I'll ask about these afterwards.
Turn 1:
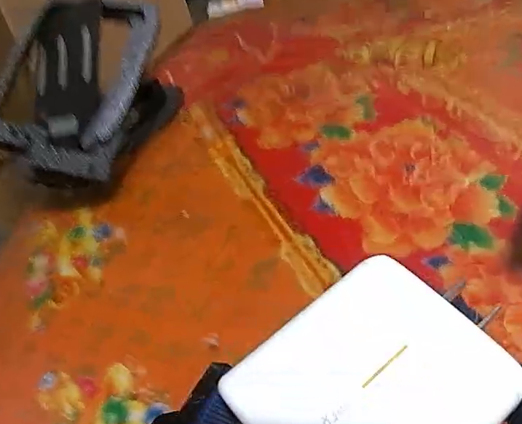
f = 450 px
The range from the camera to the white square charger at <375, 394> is nine centimetres.
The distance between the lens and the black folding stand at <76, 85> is twenty-six centimetres.
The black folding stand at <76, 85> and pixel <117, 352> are seventeen centimetres apart.
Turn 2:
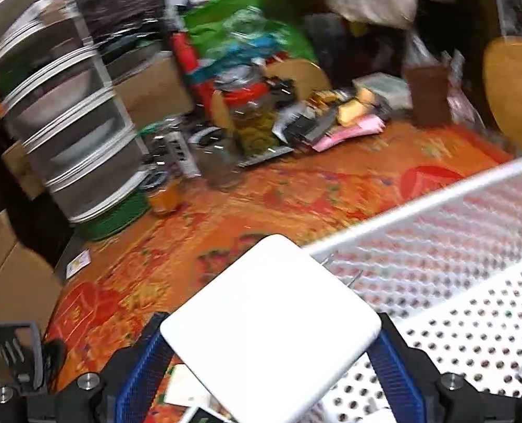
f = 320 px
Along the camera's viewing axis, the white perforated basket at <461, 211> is twenty-two centimetres out.
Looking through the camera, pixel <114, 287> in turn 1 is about twenty-one centimetres away.
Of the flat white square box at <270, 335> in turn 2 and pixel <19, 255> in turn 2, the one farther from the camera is pixel <19, 255> in turn 2.
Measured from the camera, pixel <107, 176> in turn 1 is twenty-four centimetres away.
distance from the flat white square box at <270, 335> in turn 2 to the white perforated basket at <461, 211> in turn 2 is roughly twenty centimetres
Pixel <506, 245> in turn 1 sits sixteen centimetres from the camera.
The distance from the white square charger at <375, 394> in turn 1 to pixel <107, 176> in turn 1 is twenty centimetres.
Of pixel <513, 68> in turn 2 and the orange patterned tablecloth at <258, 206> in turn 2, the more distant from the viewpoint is pixel <513, 68> in turn 2.
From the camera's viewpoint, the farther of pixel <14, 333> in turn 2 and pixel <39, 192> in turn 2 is pixel <39, 192> in turn 2.
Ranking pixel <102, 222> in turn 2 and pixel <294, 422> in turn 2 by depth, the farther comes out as pixel <102, 222> in turn 2.
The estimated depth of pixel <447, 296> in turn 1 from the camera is fifteen centimetres.
